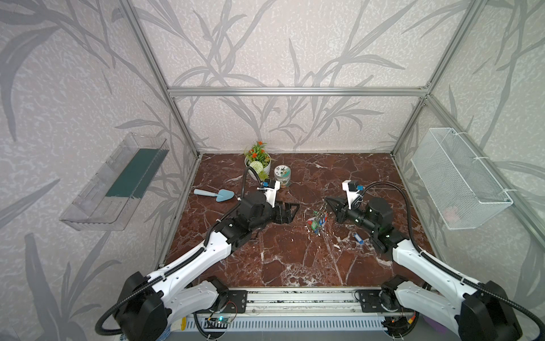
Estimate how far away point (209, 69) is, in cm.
91.2
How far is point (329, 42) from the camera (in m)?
0.841
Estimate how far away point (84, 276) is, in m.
0.595
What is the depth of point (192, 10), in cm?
75.1
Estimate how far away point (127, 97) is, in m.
0.757
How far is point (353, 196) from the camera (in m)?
0.685
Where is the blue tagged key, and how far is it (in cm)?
(356, 236), 91.1 cm
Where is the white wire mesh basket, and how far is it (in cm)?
(463, 198), 78.2 cm
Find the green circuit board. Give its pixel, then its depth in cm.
(220, 319), 71.7 cm
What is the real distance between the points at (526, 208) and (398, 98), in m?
0.653
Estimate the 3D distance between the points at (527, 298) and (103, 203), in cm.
128.1
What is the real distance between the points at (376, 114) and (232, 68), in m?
0.750
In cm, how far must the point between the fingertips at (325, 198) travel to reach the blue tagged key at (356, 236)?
27.5
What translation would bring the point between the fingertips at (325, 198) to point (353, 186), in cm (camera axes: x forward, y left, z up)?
-11.3, -6.7, 5.1
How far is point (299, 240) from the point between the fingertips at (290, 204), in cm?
22.5
